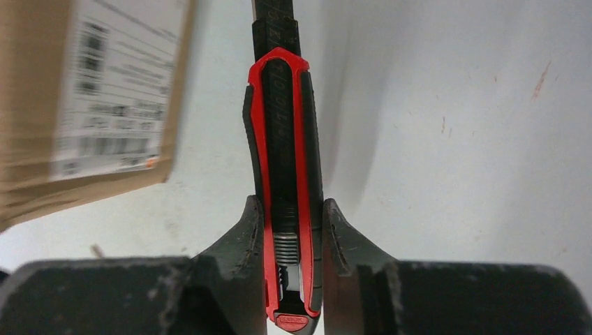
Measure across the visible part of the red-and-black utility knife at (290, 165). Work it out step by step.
Physical size ≈ 3.0 cm
Edges: (253, 170), (319, 162)
Size in the image = sqrt((319 - 253)^2 + (170 - 162)^2) = 66 px
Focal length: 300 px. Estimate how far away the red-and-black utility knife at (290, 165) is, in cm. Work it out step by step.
Depth = focal length * physical size / size in the image = 300 * 3.0 / 66 = 13.6 cm
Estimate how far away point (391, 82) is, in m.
0.190
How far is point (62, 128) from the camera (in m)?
0.133
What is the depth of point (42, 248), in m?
0.286
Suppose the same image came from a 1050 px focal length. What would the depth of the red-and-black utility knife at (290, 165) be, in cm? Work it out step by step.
Depth = focal length * physical size / size in the image = 1050 * 3.0 / 66 = 47.7 cm
